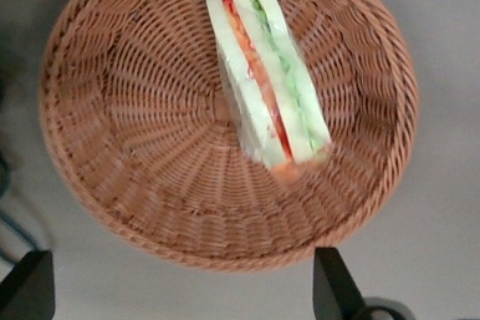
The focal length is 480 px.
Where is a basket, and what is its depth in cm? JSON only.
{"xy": [139, 131], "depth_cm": 42.7}
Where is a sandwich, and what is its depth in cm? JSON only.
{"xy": [284, 131], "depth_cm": 30.2}
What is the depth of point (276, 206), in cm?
44.4
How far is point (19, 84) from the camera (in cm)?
42.6
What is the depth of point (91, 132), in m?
0.413
